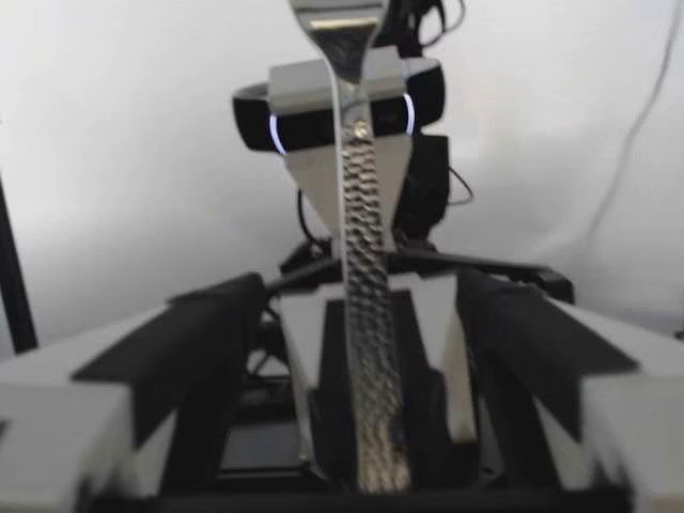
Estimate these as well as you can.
(1) What distance is the spot at pixel 453,56 from the camera at? Give it in cm. Round it. Answer in a sentence.
Solution: The depth is 83 centimetres.
(2) Tell me how far into the scene the spot at pixel 87,124 sits, measured from the camera. Give it in cm. Round it. Answer in a sentence.
Solution: The spot at pixel 87,124 sits about 81 centimetres away.
(3) What's the distance from my viewpoint to the spot at pixel 28,91? Give it in cm. Round it. Tell me briefly.
Solution: About 80 centimetres.
(4) Determine whether the spot at pixel 55,249 is positioned at a distance of less than 40 centimetres from the camera. (yes/no)
Solution: no
(5) What's the depth of the spot at pixel 164,261 in this frame? Give it in cm. Round it. Tell me briefly.
Solution: Approximately 86 centimetres.
(6) How much distance separates the camera from the spot at pixel 250,228? Give it in cm. Round it. Tell me briefly.
Solution: 86 centimetres.
(7) In three-dimensional space, how far apart are the spot at pixel 453,56 and the spot at pixel 653,202? Give it in cm. Round it. Tell me briefly.
Solution: Around 31 centimetres.
(8) how far away is the spot at pixel 653,202 from the camera in this shot
Give it in cm. Round it. Answer in a sentence.
Solution: It's 86 centimetres away.
